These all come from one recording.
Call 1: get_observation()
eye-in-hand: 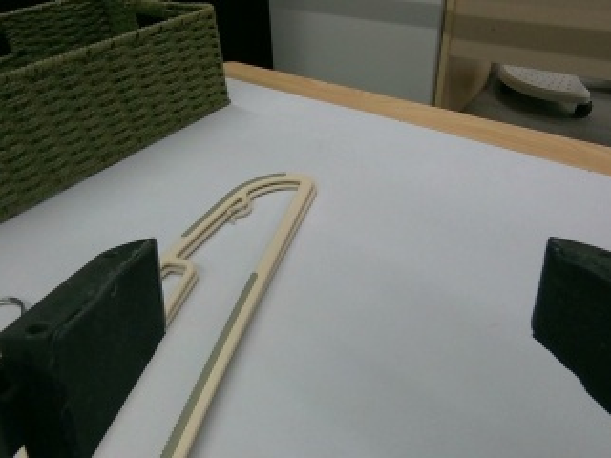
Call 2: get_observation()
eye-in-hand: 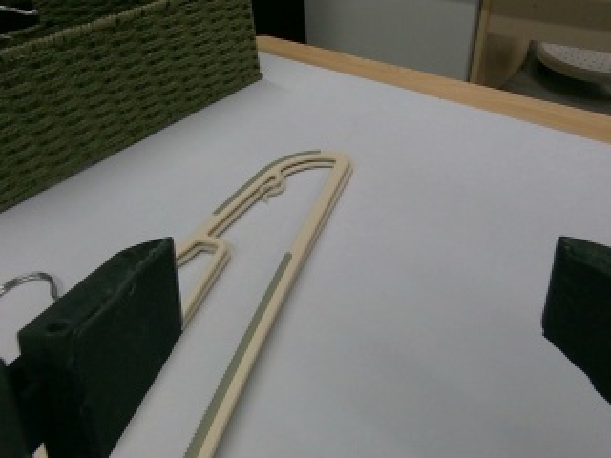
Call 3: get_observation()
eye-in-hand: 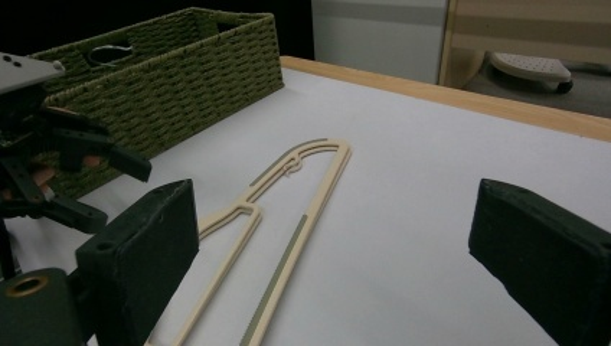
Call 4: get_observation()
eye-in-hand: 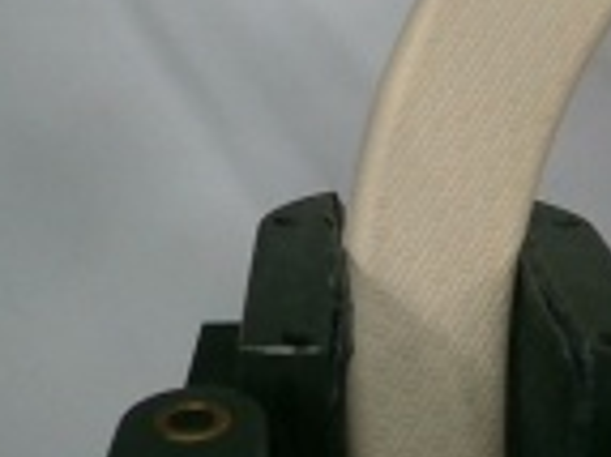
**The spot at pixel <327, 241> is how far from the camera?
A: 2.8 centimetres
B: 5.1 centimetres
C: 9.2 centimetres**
C

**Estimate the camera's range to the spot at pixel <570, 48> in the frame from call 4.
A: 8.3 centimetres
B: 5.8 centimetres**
A

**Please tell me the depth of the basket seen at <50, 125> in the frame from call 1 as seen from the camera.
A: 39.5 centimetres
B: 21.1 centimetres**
A

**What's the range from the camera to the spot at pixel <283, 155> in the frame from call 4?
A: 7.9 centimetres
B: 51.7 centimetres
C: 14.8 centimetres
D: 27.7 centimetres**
C

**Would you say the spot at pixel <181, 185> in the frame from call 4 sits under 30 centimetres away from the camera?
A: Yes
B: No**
A

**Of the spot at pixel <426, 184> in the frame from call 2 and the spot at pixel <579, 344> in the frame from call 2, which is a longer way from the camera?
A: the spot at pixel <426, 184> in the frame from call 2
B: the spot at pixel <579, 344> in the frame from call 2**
A

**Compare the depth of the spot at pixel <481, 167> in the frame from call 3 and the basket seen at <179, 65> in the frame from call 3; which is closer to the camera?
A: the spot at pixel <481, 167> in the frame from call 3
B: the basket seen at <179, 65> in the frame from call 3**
A

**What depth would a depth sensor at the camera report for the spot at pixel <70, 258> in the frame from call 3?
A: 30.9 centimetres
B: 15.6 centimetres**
A

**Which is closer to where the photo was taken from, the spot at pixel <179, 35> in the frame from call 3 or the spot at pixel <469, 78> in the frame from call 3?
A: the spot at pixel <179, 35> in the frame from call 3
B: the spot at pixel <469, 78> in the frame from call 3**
A

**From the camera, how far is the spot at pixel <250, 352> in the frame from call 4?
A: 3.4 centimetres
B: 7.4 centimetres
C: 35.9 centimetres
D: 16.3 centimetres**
B

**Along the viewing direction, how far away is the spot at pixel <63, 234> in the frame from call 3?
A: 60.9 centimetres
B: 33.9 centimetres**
B

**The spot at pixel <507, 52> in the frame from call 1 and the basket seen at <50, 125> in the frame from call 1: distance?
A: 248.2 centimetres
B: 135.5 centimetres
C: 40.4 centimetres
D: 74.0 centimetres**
B

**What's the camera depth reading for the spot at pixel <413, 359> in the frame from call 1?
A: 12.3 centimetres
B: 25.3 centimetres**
B

